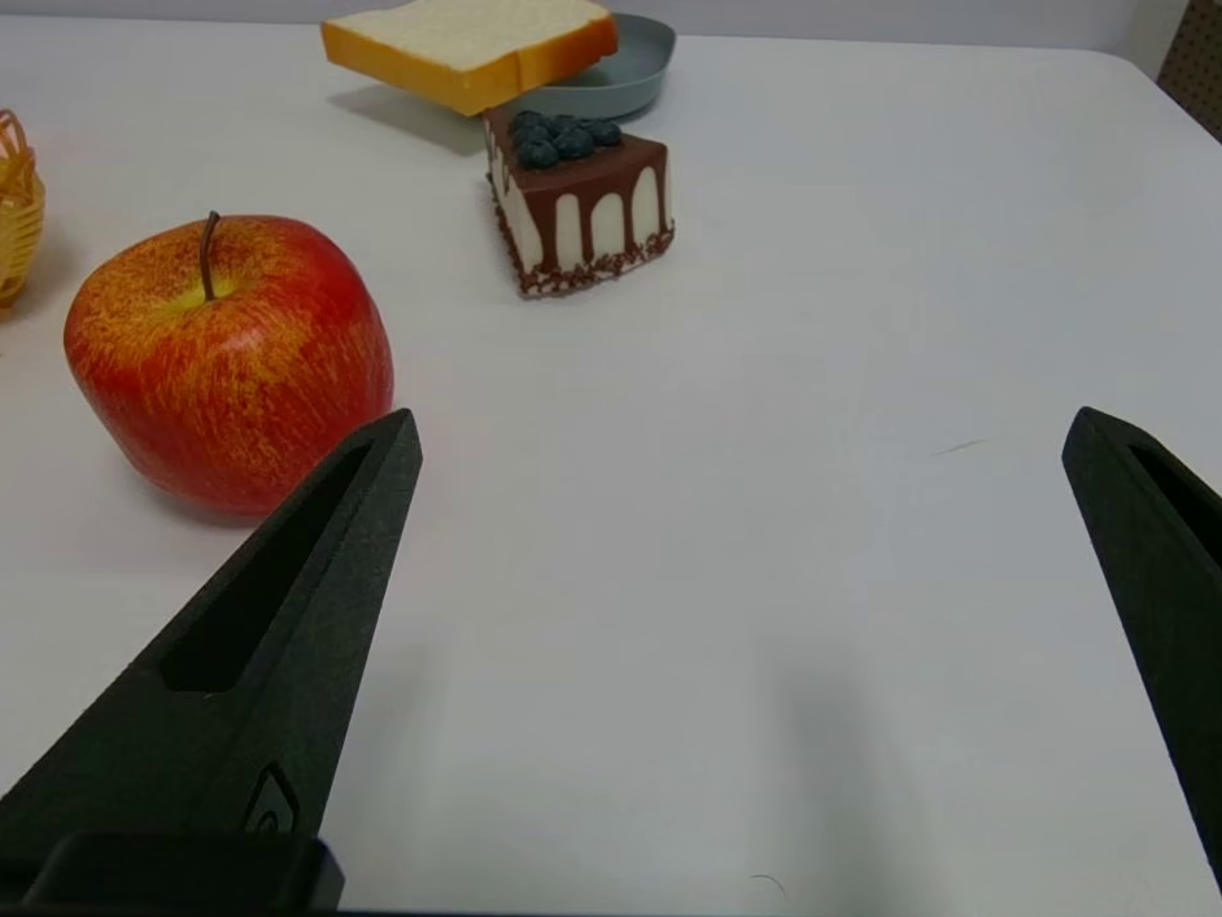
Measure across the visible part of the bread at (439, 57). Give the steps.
Physical size ≈ 14.3 cm
Opposite edges: (328, 57), (601, 57)
Apparent size = 601 - 328 = 273 px
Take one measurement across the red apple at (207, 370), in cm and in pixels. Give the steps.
Physical size ≈ 7.4 cm
Opposite edges: (117, 441), (348, 261)
Apparent size = sqrt((348 - 117)^2 + (441 - 261)^2) = 293 px
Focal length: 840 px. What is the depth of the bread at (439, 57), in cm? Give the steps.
Distance = focal length * physical size / apparent size = 840 * 14.3 / 273 = 44.0 cm
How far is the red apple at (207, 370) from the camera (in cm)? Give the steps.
Distance = focal length * physical size / apparent size = 840 * 7.4 / 293 = 21.2 cm
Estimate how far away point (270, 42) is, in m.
0.544
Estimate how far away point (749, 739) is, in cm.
19.9
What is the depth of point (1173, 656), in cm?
9.0
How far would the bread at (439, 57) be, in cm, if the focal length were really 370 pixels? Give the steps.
Distance = focal length * physical size / apparent size = 370 * 14.3 / 273 = 19.4 cm
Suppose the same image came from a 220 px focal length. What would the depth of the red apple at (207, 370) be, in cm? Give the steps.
Distance = focal length * physical size / apparent size = 220 * 7.4 / 293 = 5.6 cm
